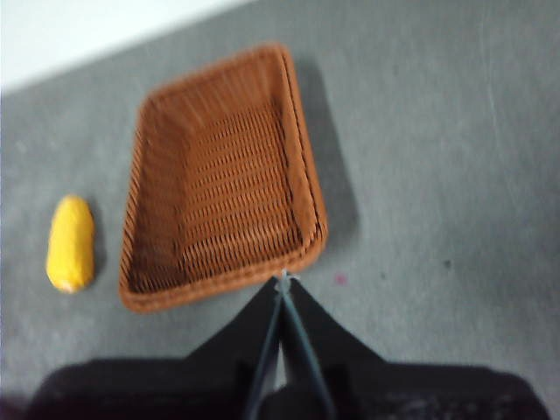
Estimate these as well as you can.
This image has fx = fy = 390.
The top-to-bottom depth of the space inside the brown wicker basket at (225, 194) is 5.8 cm.
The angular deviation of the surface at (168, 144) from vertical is 32 deg.
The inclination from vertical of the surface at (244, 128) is 87 deg.
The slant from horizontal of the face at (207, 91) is 79 deg.
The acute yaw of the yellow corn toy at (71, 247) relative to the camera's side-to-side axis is 74 deg.
